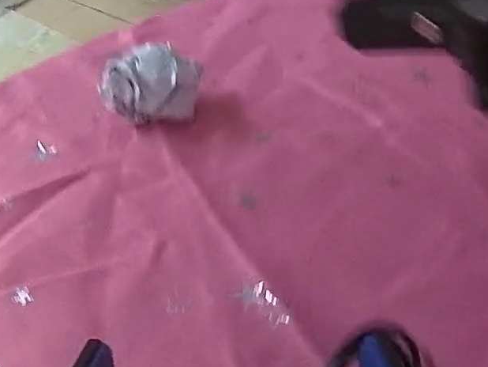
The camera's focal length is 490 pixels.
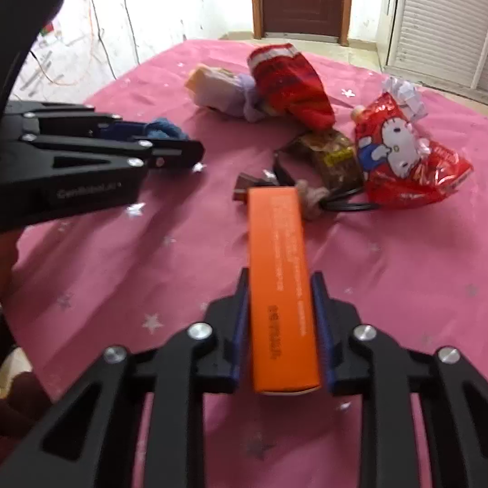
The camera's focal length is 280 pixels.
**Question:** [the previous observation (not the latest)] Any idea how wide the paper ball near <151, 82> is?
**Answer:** 4.0cm

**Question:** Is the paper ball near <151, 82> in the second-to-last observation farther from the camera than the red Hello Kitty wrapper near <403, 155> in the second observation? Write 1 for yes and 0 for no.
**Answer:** 1

